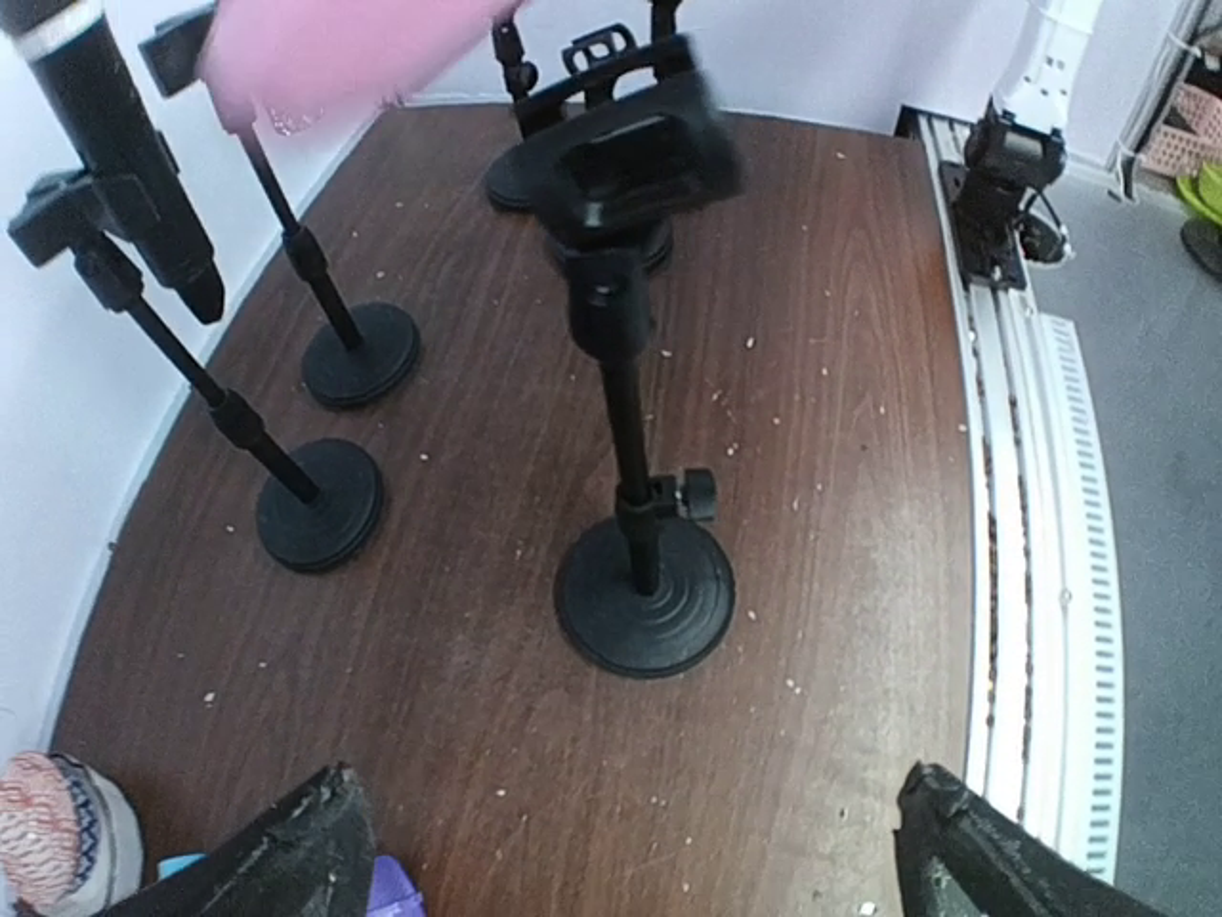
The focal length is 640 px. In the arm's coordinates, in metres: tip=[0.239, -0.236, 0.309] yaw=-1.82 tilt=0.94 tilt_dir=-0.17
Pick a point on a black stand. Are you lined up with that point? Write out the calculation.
Black stand: at (646, 577)
Where the gripper would land if it went straight down: (685, 807)
Gap right in the picture ≈ -0.019 m
Gap up in the picture ≈ 0.131 m
Picture right, in the arm's axes = (cos(yaw), sin(yaw)) = (cos(-1.82), sin(-1.82)) = (-0.247, -0.969)
Picture up, in the arm's axes = (-sin(yaw), cos(yaw)) = (0.969, -0.247)
Move = gap right × picture right + gap up × picture up = -0.019 × (-0.247, -0.969) + 0.131 × (0.969, -0.247) = (0.132, -0.014) m
Target = tip + move = (0.239, -0.236) + (0.132, -0.014) = (0.371, -0.250) m
Length of the move = √(0.132² + (-0.014)²) = 0.133 m
Lined up (within 0.02 m)? 0.133 ≥ 0.02, so no
